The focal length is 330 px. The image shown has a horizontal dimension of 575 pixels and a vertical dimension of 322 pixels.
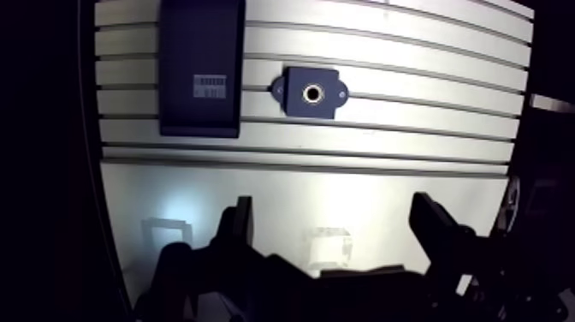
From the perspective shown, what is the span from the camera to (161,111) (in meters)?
0.479

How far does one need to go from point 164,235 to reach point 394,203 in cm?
42.7

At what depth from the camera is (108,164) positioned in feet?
1.707

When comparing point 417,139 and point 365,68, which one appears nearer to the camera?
point 365,68

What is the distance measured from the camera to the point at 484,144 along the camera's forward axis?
1.780ft

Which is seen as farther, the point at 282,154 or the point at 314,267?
the point at 314,267

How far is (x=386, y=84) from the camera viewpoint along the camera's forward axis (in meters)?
0.499

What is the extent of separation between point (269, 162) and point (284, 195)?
2.47 inches

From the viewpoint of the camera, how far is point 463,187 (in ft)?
1.844

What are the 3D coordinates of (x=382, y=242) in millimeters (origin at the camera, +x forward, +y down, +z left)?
(601, 152, -209)

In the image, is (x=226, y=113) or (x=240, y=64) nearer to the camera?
(x=240, y=64)

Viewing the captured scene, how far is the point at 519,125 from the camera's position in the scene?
0.532 metres

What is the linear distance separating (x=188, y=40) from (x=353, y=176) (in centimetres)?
34.7

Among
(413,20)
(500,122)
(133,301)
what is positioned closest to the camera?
(413,20)

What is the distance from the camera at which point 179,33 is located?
0.454 meters

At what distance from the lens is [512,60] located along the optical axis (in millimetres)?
481

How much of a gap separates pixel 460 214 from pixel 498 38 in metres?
0.354

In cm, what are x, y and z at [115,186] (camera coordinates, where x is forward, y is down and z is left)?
(53.5, 3.9, 28.3)

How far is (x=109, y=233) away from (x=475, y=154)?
725mm

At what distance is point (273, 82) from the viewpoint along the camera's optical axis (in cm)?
49.5

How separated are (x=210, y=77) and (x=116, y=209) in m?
0.298

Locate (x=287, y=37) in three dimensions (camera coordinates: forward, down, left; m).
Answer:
(0.469, -0.191, -0.019)

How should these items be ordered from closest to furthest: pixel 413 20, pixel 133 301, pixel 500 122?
pixel 413 20, pixel 500 122, pixel 133 301
